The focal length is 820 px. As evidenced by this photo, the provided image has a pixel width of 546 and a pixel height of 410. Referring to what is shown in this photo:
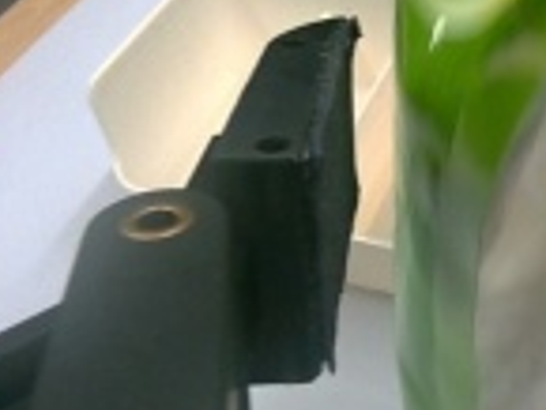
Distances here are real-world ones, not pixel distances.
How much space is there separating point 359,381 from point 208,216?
0.939ft

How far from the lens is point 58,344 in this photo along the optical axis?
0.07 meters

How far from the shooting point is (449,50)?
0.09 meters

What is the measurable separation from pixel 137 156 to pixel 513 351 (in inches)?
12.30

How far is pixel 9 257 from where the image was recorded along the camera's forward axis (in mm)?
454

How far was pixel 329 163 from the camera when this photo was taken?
0.294ft

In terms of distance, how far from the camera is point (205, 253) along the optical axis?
76 millimetres

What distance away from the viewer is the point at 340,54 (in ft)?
0.35

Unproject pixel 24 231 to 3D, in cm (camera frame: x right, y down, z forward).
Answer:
(-12.6, 1.2, 46.5)

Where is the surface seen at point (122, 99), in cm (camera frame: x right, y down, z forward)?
(-6.8, -5.0, 40.1)

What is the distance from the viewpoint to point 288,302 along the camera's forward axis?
0.09 m

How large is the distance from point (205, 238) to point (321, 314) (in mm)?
19

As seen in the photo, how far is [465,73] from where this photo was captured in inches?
3.70

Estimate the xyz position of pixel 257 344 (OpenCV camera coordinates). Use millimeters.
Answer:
(-1, 15, 91)

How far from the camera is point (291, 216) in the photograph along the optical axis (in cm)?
8.5
